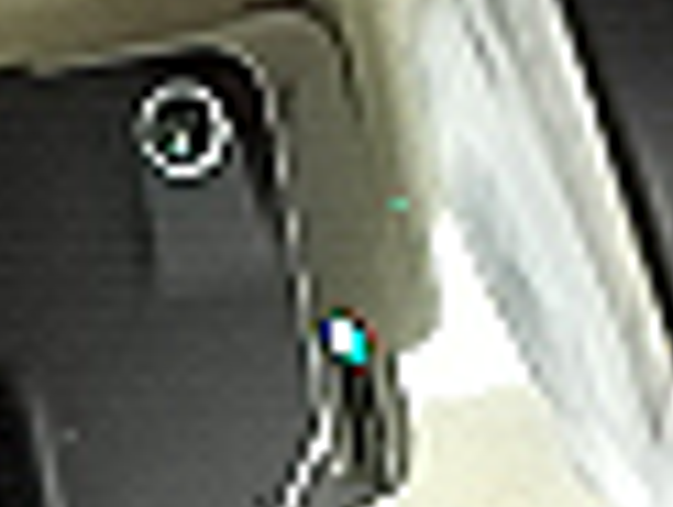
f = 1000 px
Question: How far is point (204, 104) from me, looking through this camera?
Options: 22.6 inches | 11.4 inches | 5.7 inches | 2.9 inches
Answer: 22.6 inches

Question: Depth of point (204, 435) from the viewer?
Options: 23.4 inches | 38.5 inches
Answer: 23.4 inches

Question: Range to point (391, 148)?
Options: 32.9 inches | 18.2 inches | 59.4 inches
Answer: 32.9 inches

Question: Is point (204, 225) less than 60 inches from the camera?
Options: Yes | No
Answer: Yes

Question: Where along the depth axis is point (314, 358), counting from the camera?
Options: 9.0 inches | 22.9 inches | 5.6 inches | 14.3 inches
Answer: 22.9 inches

